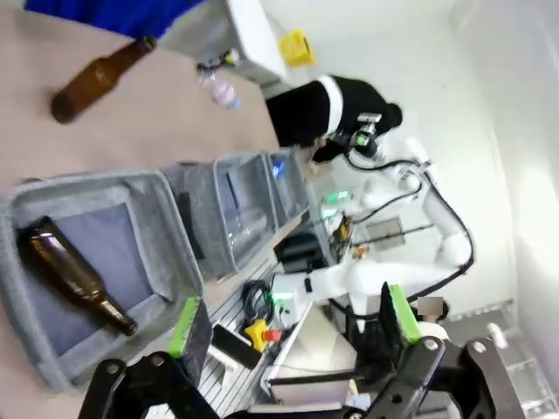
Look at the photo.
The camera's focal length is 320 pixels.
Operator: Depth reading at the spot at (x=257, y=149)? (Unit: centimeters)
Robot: 104.4
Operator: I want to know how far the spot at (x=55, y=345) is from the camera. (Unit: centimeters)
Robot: 28.9
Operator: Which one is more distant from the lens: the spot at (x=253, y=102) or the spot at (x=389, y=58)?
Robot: spot at (x=389, y=58)
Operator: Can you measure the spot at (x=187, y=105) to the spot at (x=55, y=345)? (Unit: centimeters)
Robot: 60.2
